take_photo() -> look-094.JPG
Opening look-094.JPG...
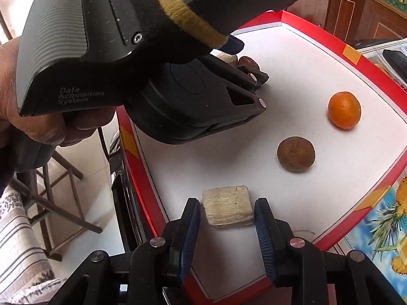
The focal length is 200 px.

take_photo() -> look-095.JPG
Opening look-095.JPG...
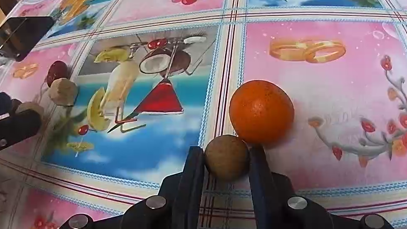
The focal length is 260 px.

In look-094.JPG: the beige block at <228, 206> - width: 3 cm
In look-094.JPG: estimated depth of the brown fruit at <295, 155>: 12 cm
